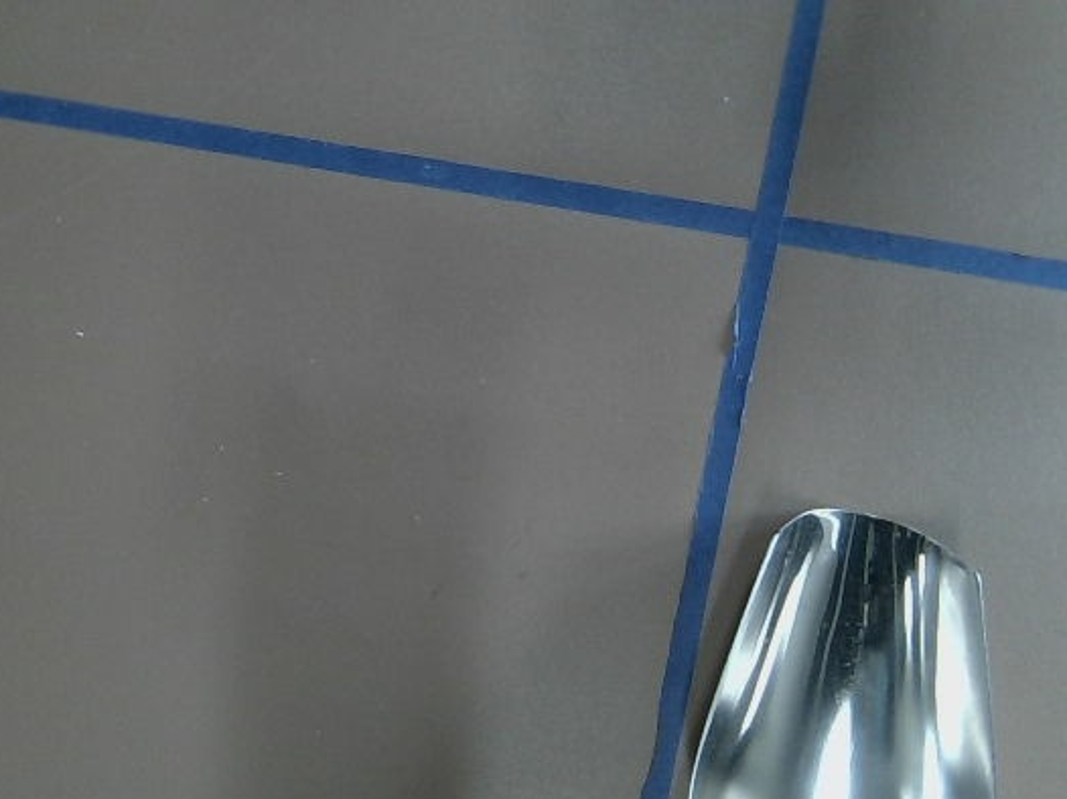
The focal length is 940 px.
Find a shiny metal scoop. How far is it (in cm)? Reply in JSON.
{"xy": [842, 779], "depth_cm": 32.1}
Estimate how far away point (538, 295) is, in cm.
34.0
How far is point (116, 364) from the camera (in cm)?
35.0
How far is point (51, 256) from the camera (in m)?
0.350
